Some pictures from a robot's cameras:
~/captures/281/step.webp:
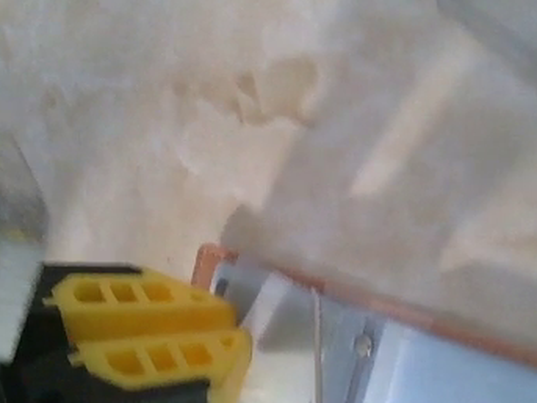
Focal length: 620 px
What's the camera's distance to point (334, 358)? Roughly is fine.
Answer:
Approx. 20 centimeters.
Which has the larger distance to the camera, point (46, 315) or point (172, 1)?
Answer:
Point (172, 1).
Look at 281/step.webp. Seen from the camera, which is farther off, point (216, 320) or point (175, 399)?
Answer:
Point (216, 320).
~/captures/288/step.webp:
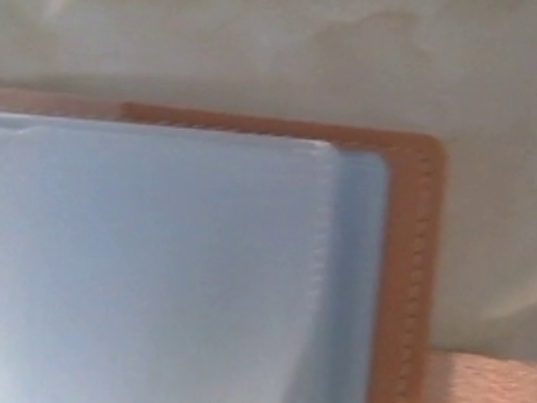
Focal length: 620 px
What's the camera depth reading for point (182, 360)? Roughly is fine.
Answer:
Approx. 11 centimeters.
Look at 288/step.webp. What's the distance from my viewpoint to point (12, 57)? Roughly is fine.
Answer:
Approx. 11 centimeters.
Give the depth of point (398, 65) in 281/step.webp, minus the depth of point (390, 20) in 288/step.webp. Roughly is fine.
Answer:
10 centimeters.
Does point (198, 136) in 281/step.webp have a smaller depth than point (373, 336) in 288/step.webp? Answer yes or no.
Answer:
No.
